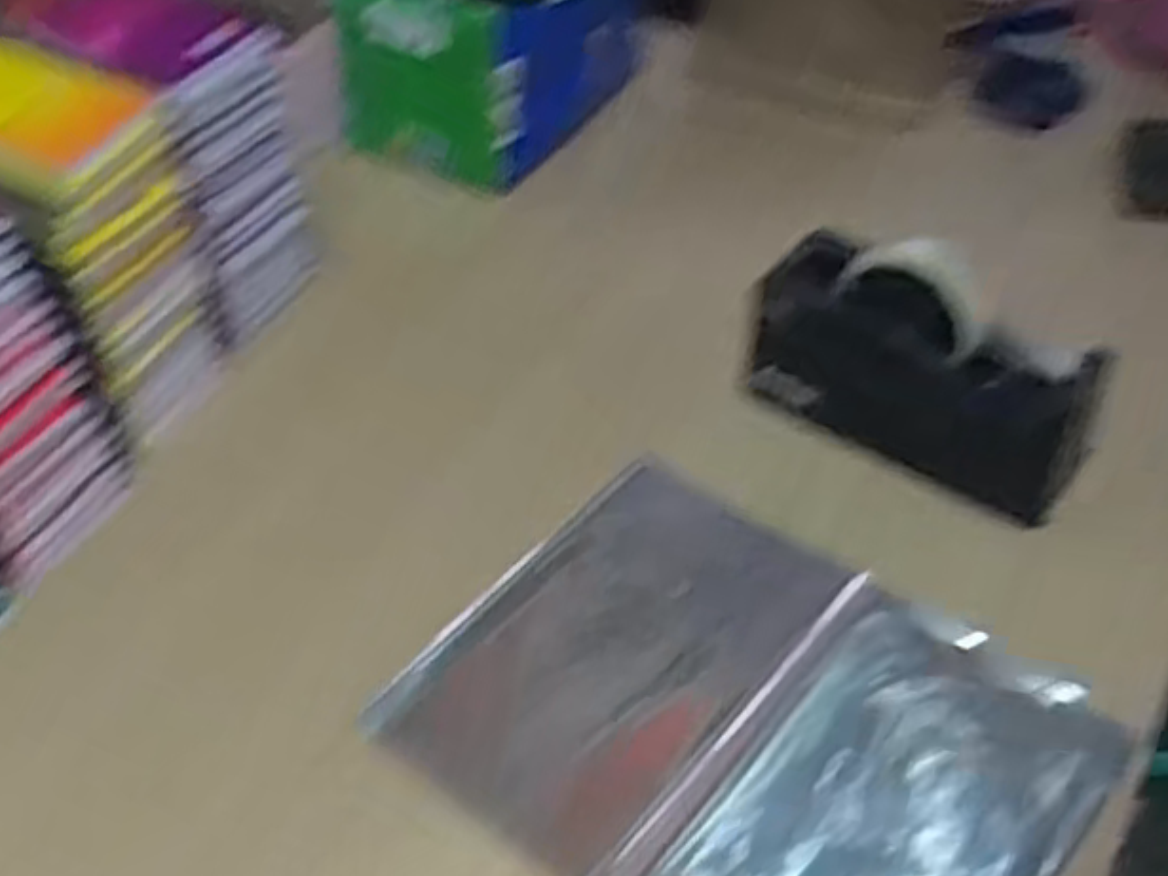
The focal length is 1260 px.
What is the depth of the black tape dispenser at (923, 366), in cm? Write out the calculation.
Endpoints: (754, 291), (1087, 453)
Physical size ≈ 22.0 cm
Apparent size = √((1087 - 754)² + (453 - 291)²) = 370 px
Depth = focal length × physical size / apparent size = 1260 × 22.0 / 370 = 74.9 cm
